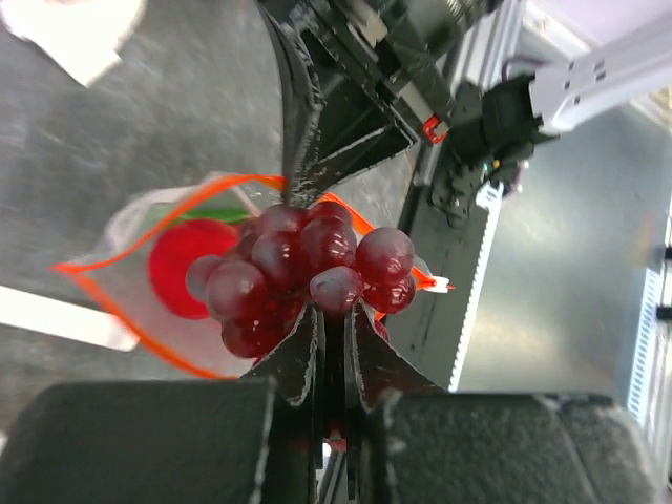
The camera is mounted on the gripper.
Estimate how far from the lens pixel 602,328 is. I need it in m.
Its depth is about 0.658 metres.
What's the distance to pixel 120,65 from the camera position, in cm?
I'd estimate 41.8 centimetres.
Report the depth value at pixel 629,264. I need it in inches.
I'd say 27.6 inches.
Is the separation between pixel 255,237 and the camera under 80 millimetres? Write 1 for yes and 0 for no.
0
